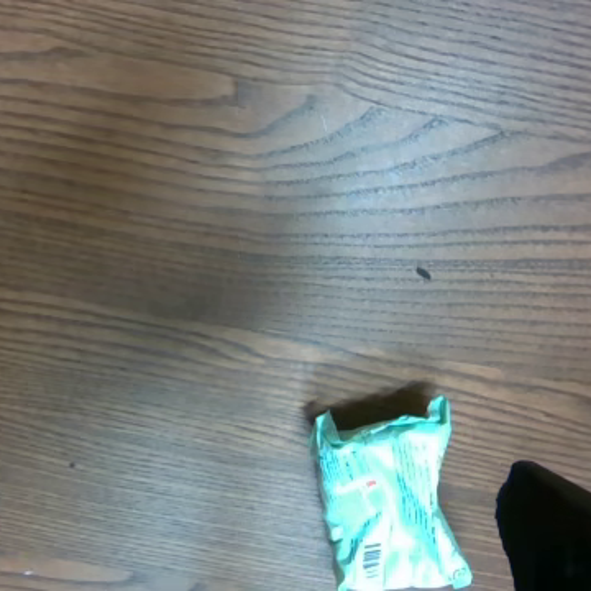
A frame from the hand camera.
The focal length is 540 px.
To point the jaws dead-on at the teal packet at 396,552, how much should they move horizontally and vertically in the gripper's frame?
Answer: Move 8.4 centimeters right and 17.5 centimeters down.
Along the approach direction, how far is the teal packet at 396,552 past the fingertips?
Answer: Around 12.4 centimeters to go.
